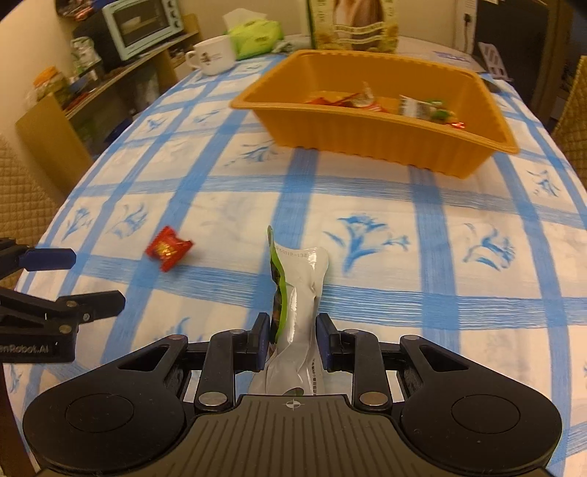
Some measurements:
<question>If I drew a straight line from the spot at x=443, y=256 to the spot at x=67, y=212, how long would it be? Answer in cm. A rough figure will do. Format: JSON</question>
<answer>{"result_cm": 48}</answer>
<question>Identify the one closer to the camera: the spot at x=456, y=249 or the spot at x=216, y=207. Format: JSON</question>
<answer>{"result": "spot at x=456, y=249"}</answer>
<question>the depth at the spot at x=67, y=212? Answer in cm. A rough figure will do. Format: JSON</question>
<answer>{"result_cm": 31}</answer>
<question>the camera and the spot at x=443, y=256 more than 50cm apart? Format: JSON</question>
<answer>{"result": false}</answer>
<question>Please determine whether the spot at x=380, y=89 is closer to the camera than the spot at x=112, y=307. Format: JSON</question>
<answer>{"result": false}</answer>
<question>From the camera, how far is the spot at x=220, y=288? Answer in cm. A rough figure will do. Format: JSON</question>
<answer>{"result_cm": 20}</answer>
